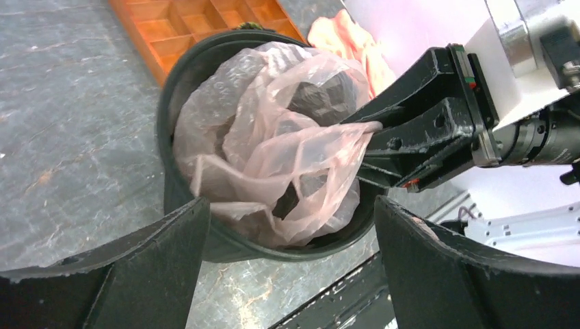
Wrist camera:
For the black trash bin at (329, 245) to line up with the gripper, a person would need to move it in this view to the left.
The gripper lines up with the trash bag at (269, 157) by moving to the left.
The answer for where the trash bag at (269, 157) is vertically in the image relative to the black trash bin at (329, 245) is up.
